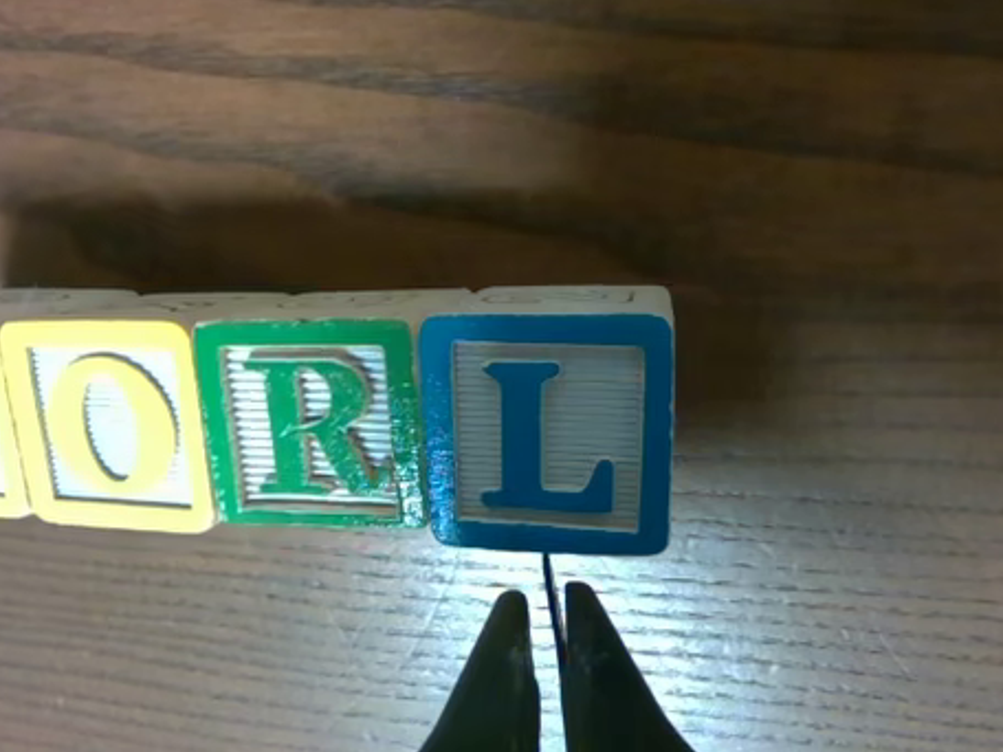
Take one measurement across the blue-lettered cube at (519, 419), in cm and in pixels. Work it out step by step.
Actual span ≈ 2.9 cm
Endpoints: (425, 419), (671, 419)
Span in pixels = 671 - 425 = 246 px
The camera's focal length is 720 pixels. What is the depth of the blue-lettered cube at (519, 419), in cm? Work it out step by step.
Distance from the camera = focal length * actual span / span in pixels = 720 * 2.9 / 246 = 8.5 cm
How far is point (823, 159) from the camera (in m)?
0.100
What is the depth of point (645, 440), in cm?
8.2
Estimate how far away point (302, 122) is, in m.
0.112
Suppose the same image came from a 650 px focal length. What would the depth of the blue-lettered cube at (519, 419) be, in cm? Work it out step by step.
Distance from the camera = focal length * actual span / span in pixels = 650 * 2.9 / 246 = 7.7 cm
